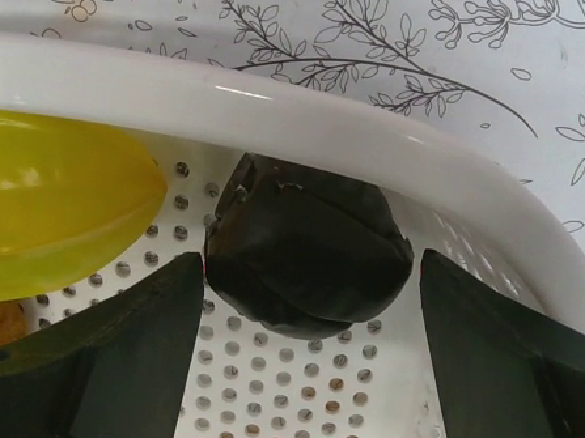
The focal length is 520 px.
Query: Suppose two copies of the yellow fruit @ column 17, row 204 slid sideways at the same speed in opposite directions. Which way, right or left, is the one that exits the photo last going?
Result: right
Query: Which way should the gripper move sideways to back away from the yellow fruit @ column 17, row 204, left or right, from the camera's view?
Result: right
